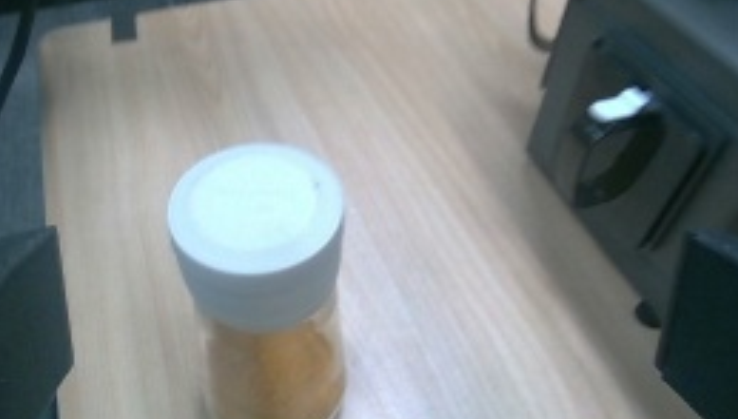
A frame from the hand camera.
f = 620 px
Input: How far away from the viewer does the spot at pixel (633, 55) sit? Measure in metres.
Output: 0.34 metres
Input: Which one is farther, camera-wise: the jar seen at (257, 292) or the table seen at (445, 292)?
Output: the table
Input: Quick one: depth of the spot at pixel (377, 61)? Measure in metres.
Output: 0.58 metres
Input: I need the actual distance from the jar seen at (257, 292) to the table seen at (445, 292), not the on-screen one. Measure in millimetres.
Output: 187 millimetres
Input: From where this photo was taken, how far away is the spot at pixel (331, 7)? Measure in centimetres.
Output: 64 centimetres
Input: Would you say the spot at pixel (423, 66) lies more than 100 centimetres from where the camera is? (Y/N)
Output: N
